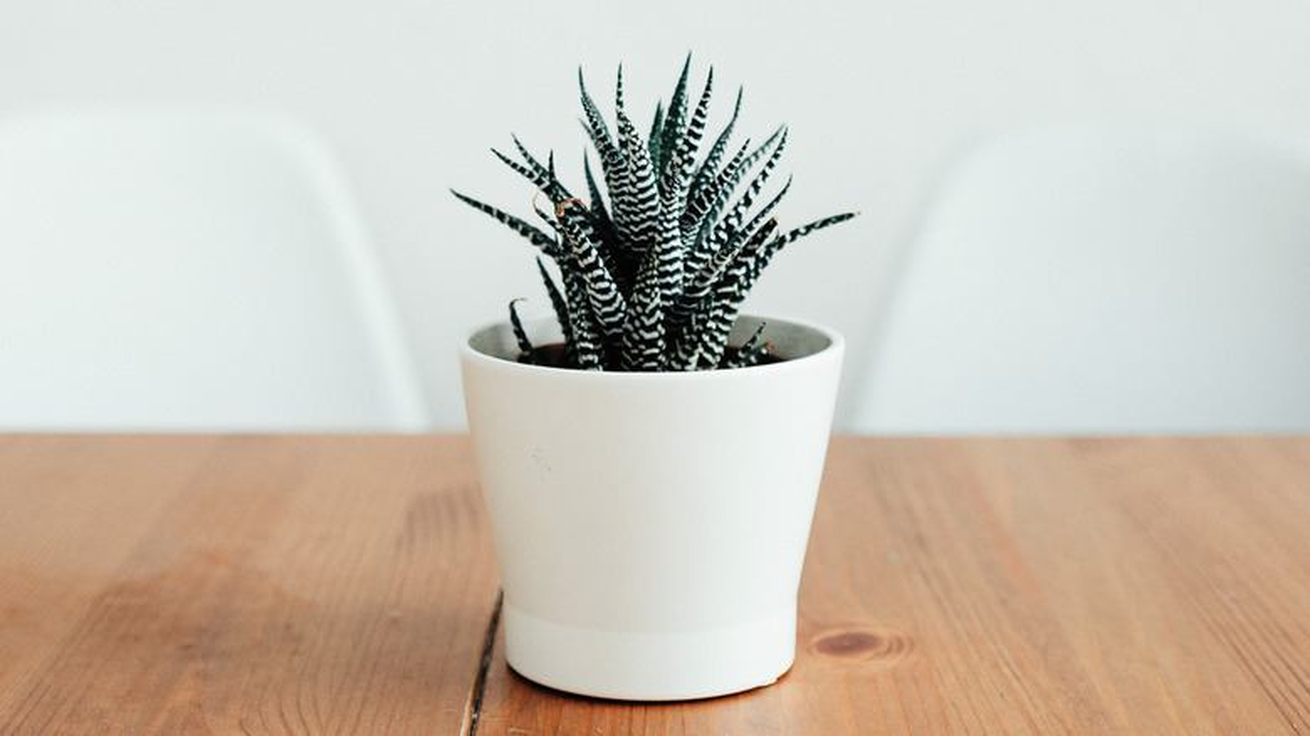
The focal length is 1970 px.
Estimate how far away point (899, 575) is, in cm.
73.4
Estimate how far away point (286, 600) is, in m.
0.700
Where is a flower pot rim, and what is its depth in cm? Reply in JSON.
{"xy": [652, 375], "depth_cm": 57.5}
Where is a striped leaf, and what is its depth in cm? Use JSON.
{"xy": [702, 210], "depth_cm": 61.8}
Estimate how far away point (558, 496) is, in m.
0.594
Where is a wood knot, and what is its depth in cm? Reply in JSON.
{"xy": [862, 644], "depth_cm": 66.5}
